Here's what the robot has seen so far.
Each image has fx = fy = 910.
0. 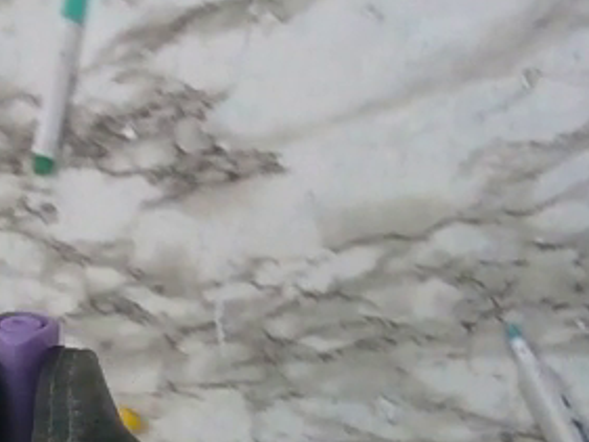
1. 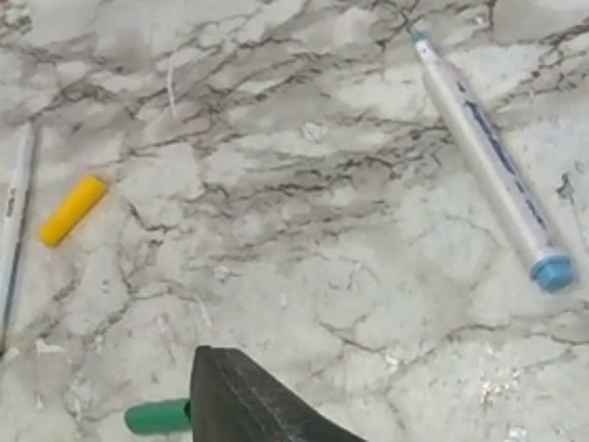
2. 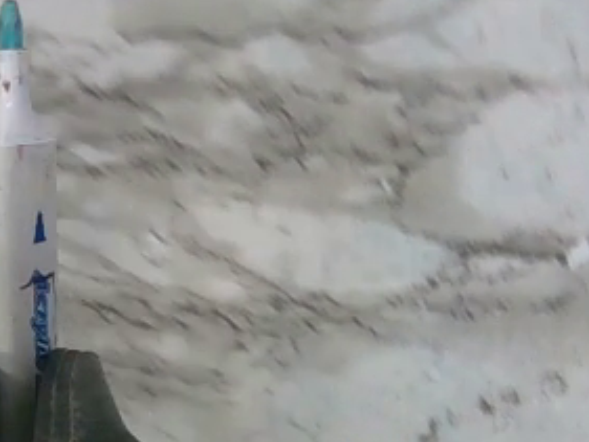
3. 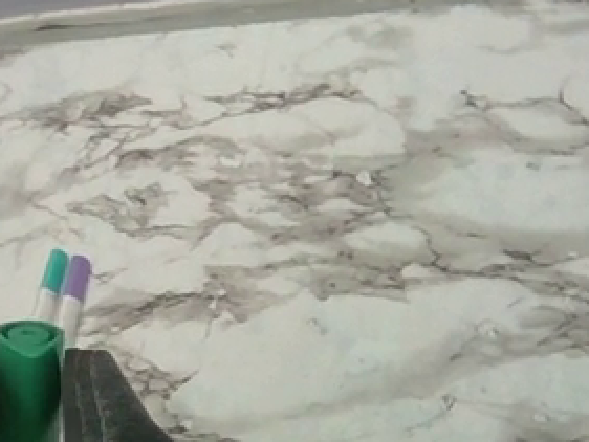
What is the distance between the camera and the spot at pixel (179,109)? I'd say 630 millimeters.
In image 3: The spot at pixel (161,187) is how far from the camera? Looks like 591 millimeters.
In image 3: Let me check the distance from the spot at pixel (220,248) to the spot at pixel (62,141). I get 164 millimeters.
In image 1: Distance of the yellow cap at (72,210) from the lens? 421 millimeters or so.
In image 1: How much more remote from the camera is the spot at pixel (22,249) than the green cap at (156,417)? Roughly 72 millimeters.
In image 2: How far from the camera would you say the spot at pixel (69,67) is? The camera is 300 millimeters from the spot at pixel (69,67).
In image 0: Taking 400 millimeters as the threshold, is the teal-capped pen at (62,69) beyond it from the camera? yes
